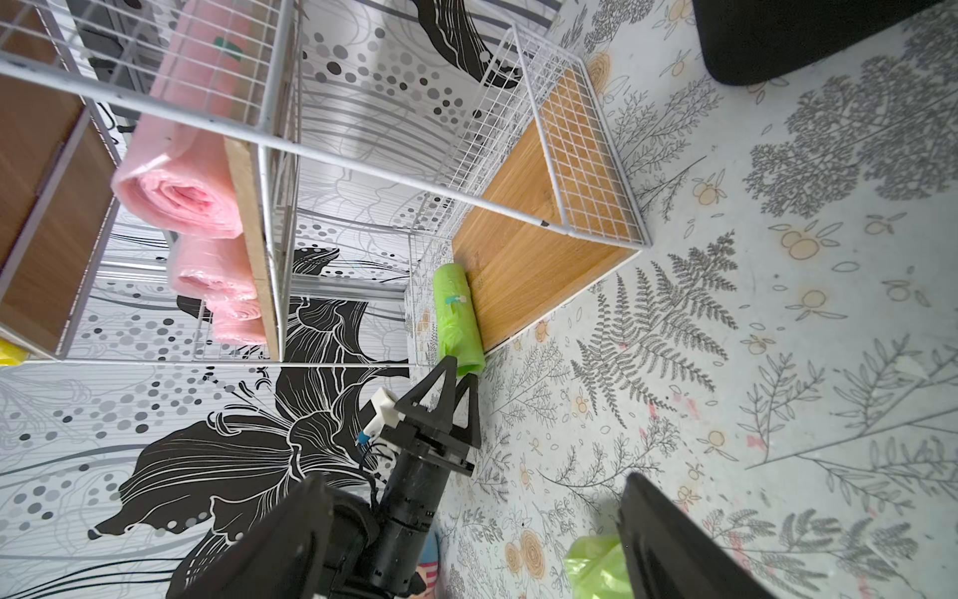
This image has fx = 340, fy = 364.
Say someone nudges the pale pink roll at (207, 265) straight away from the middle of the picture. Would it slide right or left?
Answer:
Left
If the camera may only move in a straight line, which of the green roll at (460, 342) or the pale pink roll at (207, 265) is the longer trip to bump?
Answer:
The green roll
To back off from the pale pink roll at (207, 265), should the gripper head right or left in the camera's view?
Answer:
Right
If the camera's view of one object were obstructed by the other after lining them up, which would be getting obstructed, the pale pink roll at (207, 265) or the green roll at (460, 342)?
Answer:
The green roll
